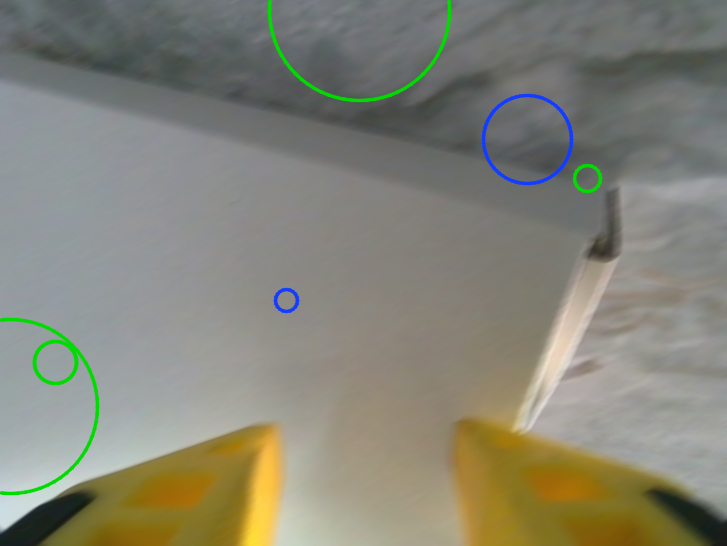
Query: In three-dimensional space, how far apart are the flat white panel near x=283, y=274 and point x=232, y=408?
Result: approx. 38 millimetres
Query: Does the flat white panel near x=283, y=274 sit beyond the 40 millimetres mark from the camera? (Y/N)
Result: Y
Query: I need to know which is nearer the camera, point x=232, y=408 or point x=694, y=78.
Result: point x=694, y=78
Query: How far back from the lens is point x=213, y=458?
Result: approx. 75 millimetres
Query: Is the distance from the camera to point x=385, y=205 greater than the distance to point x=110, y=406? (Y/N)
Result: N
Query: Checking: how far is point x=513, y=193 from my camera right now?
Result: approx. 90 millimetres
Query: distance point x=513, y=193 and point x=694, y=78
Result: approx. 39 millimetres
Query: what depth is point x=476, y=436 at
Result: approx. 81 millimetres
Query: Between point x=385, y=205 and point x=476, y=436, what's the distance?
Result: approx. 45 millimetres
